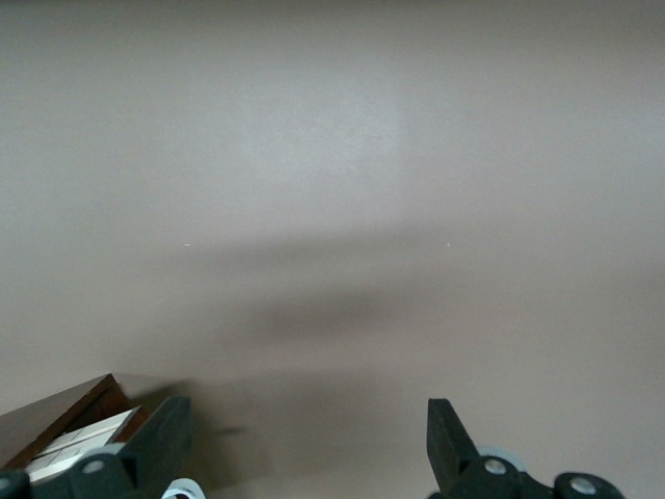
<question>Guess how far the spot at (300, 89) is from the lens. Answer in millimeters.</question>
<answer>479 millimeters</answer>
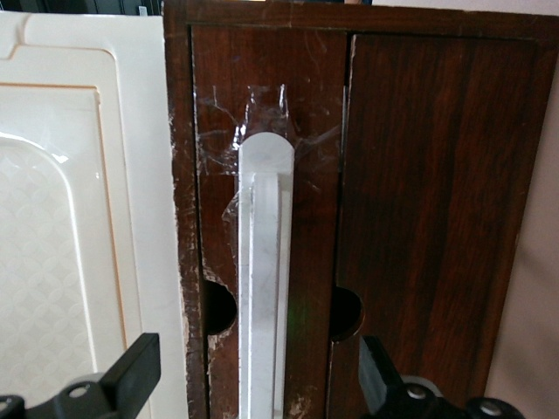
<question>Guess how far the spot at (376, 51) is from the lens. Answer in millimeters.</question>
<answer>174 millimeters</answer>
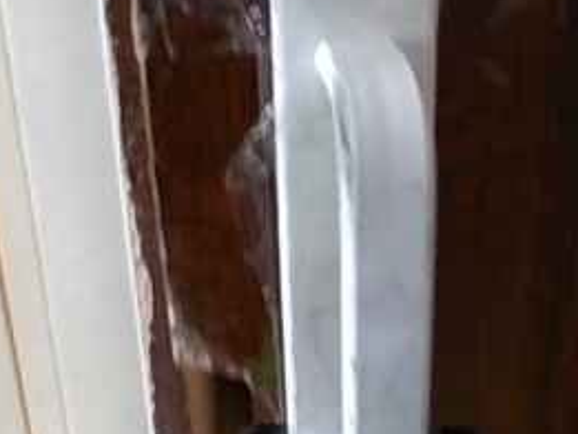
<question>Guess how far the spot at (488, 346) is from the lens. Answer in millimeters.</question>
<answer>213 millimeters</answer>
